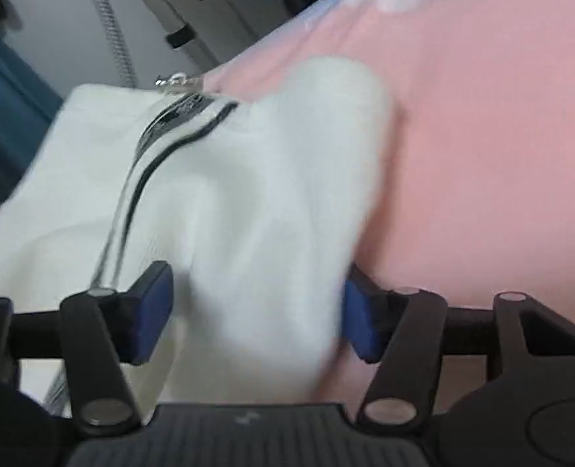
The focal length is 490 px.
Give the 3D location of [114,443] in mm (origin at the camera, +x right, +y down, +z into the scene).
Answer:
(-21, 28, 56)

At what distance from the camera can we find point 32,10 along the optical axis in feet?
4.20

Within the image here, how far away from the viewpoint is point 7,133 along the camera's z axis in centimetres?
147.2

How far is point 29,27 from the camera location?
4.333 ft

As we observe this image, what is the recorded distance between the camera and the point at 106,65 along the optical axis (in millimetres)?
1432

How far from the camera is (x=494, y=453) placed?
0.05 metres

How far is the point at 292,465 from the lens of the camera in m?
0.05

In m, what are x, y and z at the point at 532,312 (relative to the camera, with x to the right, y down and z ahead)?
(0.045, 0.016, 0.081)

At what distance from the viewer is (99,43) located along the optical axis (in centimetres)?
137.6

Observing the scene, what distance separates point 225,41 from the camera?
1053 millimetres

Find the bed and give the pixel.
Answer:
[568,116]
